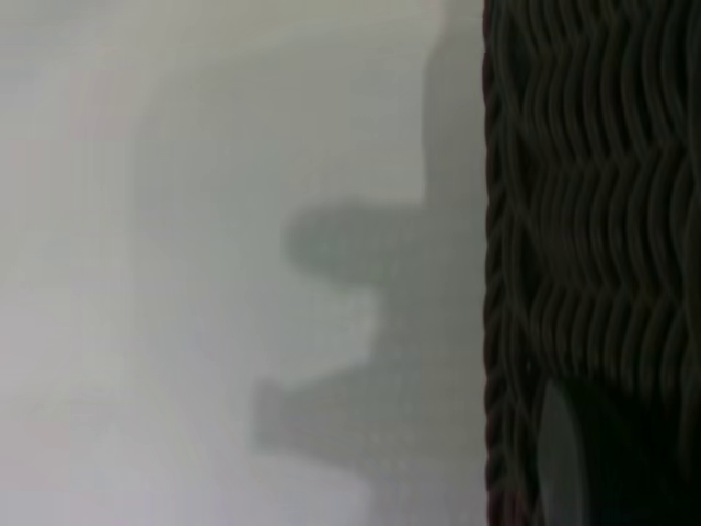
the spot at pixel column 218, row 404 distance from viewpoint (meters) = 0.274
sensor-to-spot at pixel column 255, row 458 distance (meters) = 0.272
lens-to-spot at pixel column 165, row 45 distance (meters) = 0.284
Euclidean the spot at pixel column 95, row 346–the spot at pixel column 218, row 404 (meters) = 0.057
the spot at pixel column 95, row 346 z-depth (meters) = 0.281
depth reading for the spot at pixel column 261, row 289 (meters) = 0.275
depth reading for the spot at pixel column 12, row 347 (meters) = 0.285
